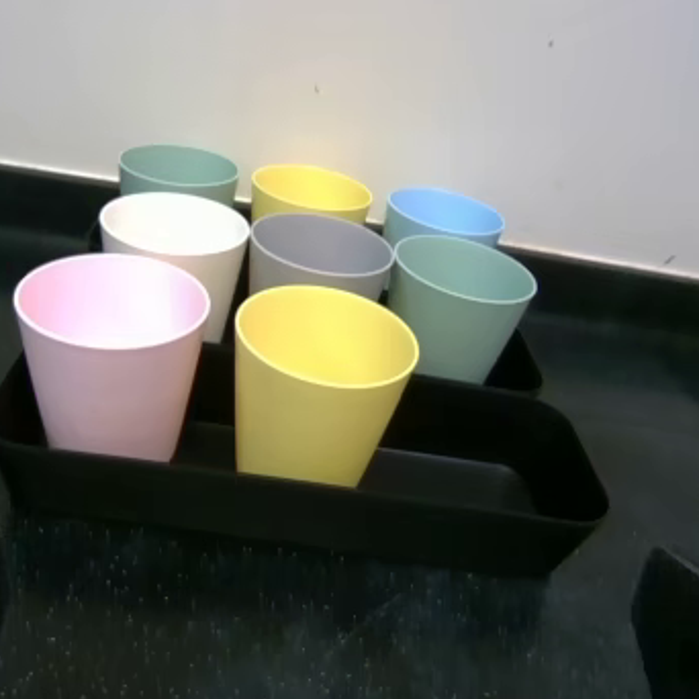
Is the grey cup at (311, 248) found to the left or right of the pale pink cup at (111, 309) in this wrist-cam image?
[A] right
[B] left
A
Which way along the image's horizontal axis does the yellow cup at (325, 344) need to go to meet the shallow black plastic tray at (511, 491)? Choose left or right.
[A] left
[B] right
B
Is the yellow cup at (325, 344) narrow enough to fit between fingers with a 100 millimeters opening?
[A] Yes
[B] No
A
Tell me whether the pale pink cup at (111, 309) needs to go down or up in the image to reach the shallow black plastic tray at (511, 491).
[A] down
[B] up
A
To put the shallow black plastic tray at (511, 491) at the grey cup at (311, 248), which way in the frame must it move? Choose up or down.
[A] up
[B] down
A
